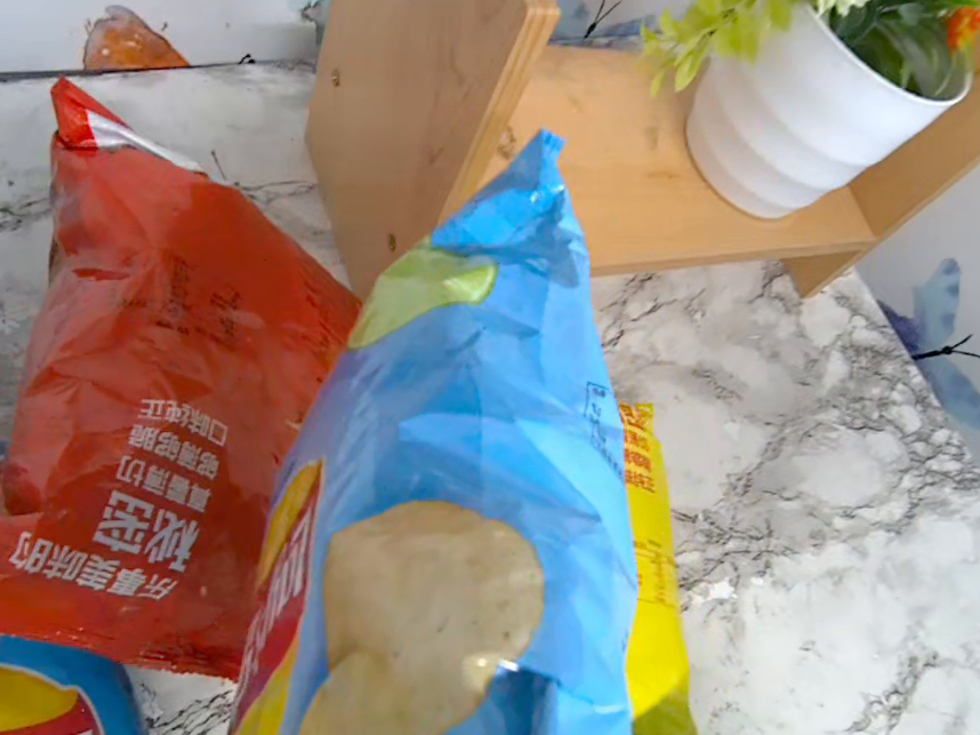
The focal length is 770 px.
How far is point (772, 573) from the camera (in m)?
0.48
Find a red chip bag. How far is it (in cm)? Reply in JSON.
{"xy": [192, 325], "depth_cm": 27.3}
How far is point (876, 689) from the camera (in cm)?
48.0
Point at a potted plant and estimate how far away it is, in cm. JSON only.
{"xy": [832, 33], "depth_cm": 37.5}
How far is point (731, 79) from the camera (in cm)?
42.9
